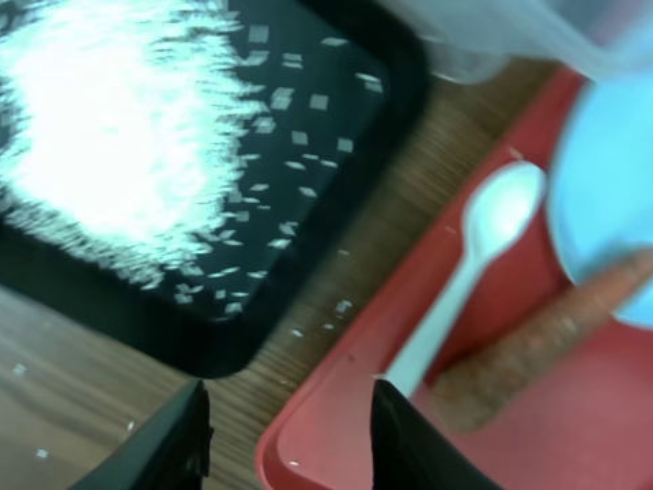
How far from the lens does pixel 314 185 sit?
9.05 inches

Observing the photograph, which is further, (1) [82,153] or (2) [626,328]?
(2) [626,328]

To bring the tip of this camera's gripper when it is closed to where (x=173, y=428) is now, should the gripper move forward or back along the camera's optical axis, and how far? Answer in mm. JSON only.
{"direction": "back", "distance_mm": 26}

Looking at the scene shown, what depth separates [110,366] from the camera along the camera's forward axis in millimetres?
257

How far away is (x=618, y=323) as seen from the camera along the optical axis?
289 millimetres

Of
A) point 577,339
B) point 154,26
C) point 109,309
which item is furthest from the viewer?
point 577,339

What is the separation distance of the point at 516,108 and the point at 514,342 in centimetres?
12.8

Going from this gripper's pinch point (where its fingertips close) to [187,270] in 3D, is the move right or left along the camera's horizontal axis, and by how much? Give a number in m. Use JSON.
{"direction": "left", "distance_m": 0.068}

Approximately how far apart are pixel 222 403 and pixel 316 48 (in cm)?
21.5

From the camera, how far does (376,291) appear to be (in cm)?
26.1

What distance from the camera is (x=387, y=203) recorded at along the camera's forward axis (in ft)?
0.794

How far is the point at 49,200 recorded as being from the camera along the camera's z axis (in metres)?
0.212

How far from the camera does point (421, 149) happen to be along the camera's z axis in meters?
0.233

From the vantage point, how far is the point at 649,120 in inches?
9.38

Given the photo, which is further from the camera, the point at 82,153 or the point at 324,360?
the point at 324,360

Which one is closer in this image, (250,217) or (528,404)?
(250,217)

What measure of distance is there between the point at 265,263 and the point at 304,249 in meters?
0.022

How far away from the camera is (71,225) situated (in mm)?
219

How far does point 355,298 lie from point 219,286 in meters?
0.079

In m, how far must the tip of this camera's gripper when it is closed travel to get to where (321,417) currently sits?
0.208

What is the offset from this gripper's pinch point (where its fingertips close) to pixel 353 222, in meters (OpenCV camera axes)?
(0.022, -0.046, 0.148)

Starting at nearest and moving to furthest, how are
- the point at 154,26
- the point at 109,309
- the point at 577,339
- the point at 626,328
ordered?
the point at 154,26 → the point at 109,309 → the point at 577,339 → the point at 626,328

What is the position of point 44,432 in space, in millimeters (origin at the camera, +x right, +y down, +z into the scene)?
(-182, 121, 268)

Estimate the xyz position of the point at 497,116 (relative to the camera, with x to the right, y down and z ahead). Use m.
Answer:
(0.087, -0.066, 0.232)

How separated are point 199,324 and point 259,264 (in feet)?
0.161

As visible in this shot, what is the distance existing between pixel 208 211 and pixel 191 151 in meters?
0.032

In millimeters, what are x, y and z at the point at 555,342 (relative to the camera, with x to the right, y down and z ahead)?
(121, 52, 243)
